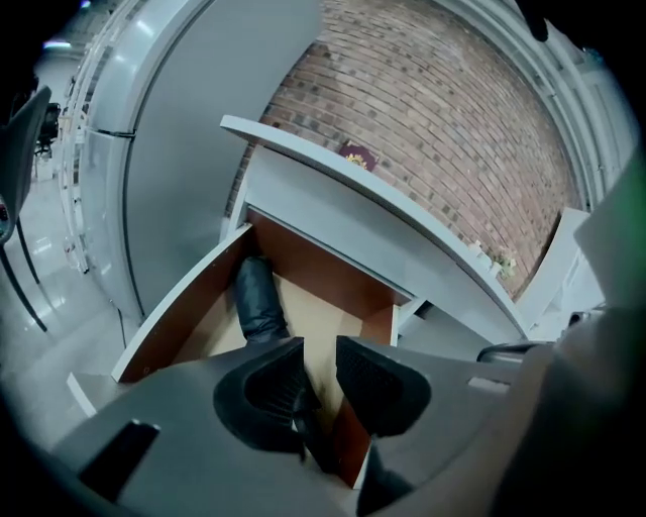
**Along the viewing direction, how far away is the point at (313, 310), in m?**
0.292 meters

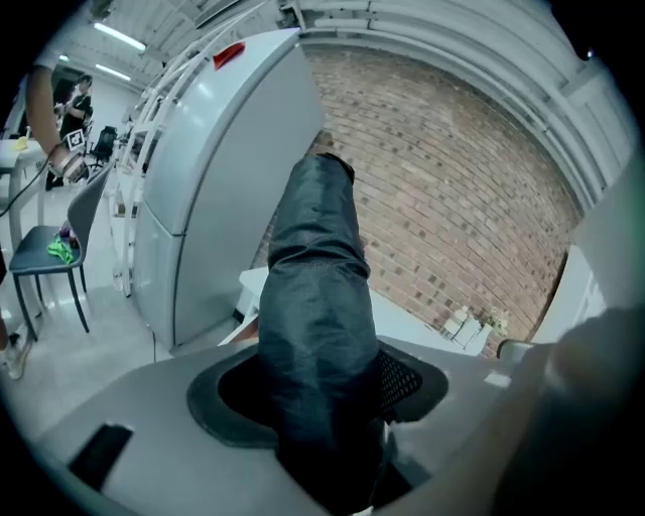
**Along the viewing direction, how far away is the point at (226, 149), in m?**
0.384 meters

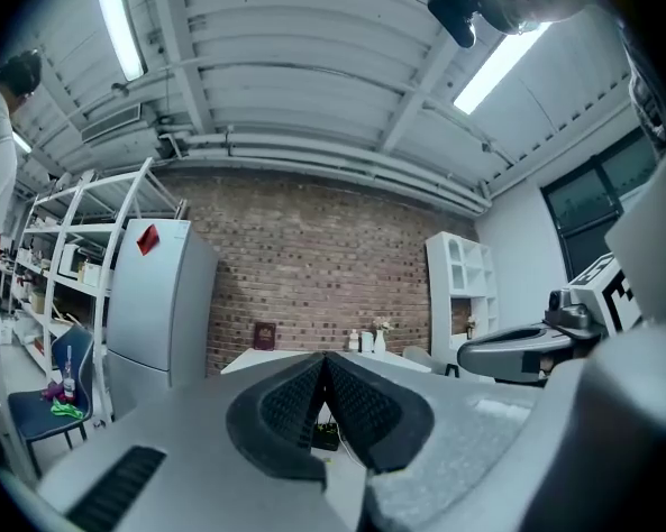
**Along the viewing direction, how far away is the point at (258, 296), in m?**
1.327 meters

